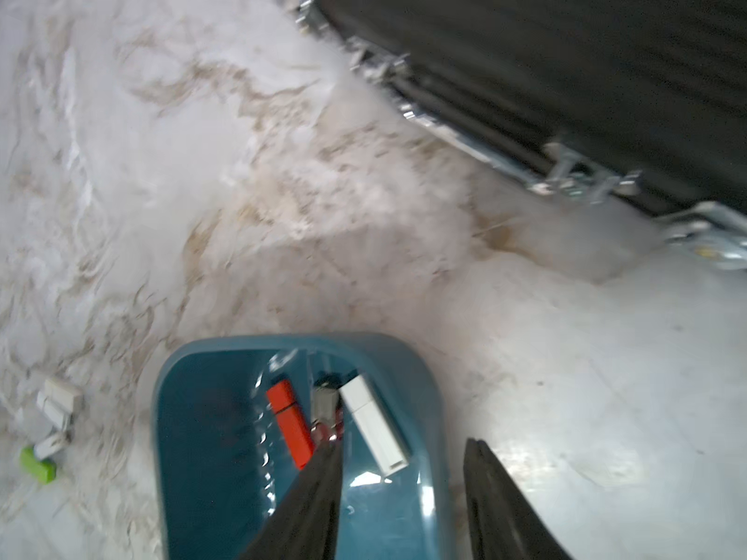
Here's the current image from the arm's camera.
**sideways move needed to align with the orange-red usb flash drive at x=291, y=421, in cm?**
left 7.7

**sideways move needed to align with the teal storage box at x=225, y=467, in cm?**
left 11.9

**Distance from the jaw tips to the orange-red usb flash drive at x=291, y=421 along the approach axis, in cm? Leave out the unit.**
8.6

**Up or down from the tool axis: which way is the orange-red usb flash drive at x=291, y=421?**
down

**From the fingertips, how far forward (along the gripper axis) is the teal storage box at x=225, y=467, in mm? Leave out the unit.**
70

